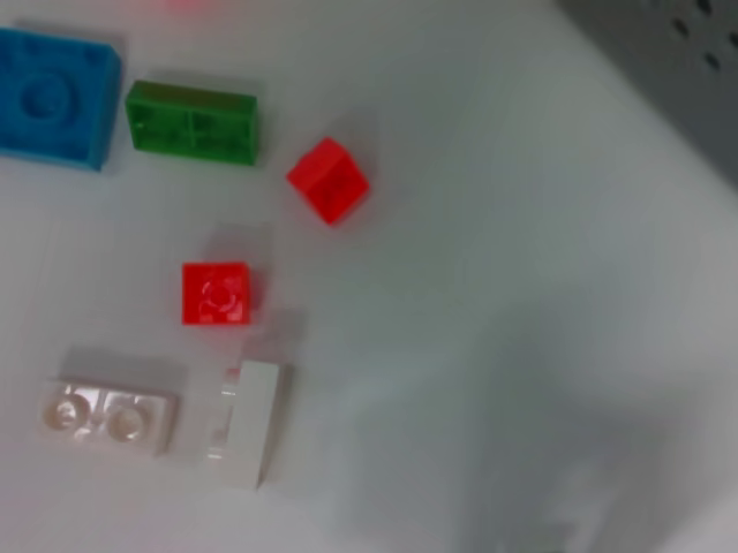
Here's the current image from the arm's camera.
**Can you measure pixel (592,142) to pixel (439,68)? I need it in inches.**
roughly 1.9 inches

**If you measured straight from pixel (540,274) to pixel (265,67) with a ruler, what would you get? I need it in inches.**
roughly 3.7 inches

**What is the Euclidean distance between pixel (486,512) and pixel (319,470)? I need it in inches.**
roughly 1.8 inches

**Need depth of pixel (592,142) from the camera. I need it in inches.**
roughly 7.7 inches

